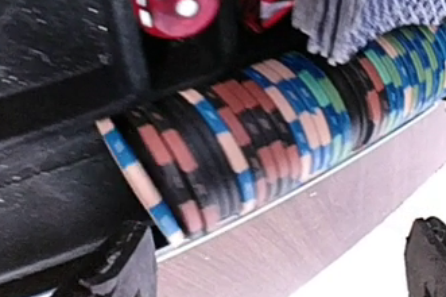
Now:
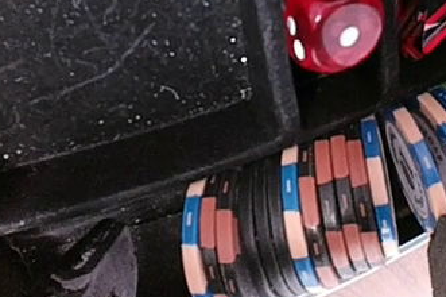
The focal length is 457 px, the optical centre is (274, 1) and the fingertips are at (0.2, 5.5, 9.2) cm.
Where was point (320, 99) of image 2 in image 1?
[169, 64]
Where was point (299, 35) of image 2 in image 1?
[148, 7]
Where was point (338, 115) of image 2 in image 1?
[185, 78]
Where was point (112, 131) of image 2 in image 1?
out of view
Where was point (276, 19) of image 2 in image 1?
out of view
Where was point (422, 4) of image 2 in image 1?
out of view
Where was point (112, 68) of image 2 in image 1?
out of view
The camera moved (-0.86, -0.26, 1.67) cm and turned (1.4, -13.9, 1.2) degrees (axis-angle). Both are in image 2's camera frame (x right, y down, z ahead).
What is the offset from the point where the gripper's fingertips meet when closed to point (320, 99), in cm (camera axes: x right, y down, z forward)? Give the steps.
Same point in image 1: (169, 64)
Lens distortion: small
Without the rotation = (169, 64) rotated by (-1.4, 13.9, -1.2) degrees = (283, 75)
Disparity in x = 283 - 320 = -37 px
Pixels from centre = 283 - 274 = 9 px
Depth = (focal length · move right - pixels from centre · move ahead) / disparity = (457 · (-0.86) - 9 · 1.67) / (-37) = (-393.02 - 15.03) / (-37) = -408.05 / (-37) = 11.0 cm
Right of the camera = (x - centre x) · depth / focal length = (320 - 274) · 11.0 / 457 = 1.1 cm
Down from the camera = (y - centre y) · depth / focal length = (99 - 1) · 11.0 / 457 = 2.4 cm
From the fingertips = (right, down, depth) - fingertips = (1.1, 2.4, 11.0) - (0.2, 5.5, 9.2) = (0.9, -3.1, 1.8) cm
Would closing now pinch that exact spot? no
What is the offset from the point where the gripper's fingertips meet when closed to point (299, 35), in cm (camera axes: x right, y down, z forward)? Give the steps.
Same point in image 1: (148, 7)
Lens distortion: too large to triangulate
Estimated depth ≈ 8.6 cm
Right of the camera = (x - centre x) · depth / focal length = (299 - 274) · 8.6 / 457 = 0.5 cm
Down from the camera = (y - centre y) · depth / focal length = (35 - 1) · 8.6 / 457 = 0.6 cm
From the fingertips = (right, down, depth) - fingertips = (0.5, 0.6, 8.6) - (0.2, 5.5, 9.2) = (0.3, -4.9, -0.6) cm
Would closing now pinch that exact spot? no
